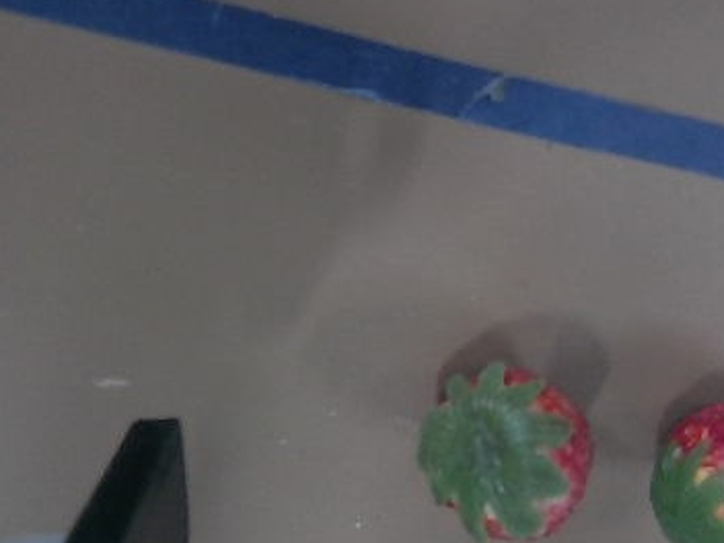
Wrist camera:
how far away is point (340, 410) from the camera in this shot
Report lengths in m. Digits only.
0.191

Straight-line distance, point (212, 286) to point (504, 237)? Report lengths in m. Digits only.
0.053

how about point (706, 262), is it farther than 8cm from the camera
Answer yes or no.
Yes

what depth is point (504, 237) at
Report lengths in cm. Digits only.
17.2

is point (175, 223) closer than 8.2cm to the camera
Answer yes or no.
No

